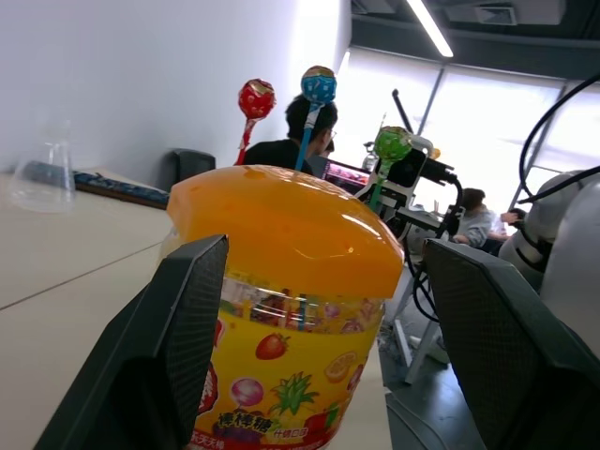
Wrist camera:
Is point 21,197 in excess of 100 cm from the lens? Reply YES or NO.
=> NO
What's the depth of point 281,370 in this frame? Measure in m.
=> 0.176 m.
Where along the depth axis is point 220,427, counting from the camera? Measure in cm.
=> It's about 18.6 cm away.
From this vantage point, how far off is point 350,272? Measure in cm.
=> Roughly 16.6 cm.
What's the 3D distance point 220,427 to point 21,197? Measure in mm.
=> The distance is about 552 mm.
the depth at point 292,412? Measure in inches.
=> The camera is 7.3 in from point 292,412.
